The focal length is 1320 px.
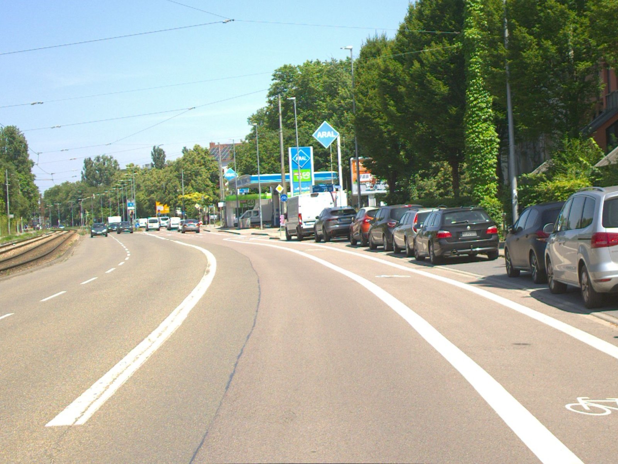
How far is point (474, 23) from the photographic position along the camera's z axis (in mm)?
49473

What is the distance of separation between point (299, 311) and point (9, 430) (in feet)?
32.1

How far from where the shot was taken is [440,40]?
50787mm

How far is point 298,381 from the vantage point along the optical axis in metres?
11.8

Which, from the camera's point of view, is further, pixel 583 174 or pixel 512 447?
pixel 583 174

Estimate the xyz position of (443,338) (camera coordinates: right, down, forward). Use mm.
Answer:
(1582, 1240, 15607)

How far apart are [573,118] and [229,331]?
24.9 m

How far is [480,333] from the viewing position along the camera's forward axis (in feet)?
53.0

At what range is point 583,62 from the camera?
127ft

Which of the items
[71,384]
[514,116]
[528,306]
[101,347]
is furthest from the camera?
[514,116]

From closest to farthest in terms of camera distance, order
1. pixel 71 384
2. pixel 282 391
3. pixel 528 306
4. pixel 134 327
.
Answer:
pixel 282 391 < pixel 71 384 < pixel 134 327 < pixel 528 306

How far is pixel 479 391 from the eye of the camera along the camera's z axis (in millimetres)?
11323

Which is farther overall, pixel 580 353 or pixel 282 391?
pixel 580 353

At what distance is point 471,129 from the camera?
49840 mm

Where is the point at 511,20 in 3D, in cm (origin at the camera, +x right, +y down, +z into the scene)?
(600, -621, 3912)

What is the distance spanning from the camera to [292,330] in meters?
16.6

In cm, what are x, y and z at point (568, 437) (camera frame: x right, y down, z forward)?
(179, 141, 913)

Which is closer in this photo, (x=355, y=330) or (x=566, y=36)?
(x=355, y=330)

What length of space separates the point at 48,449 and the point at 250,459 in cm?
143

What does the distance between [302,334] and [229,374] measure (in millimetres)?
3843

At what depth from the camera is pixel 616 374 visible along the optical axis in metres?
12.6

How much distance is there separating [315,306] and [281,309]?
0.66m

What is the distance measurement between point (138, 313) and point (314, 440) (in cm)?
1190
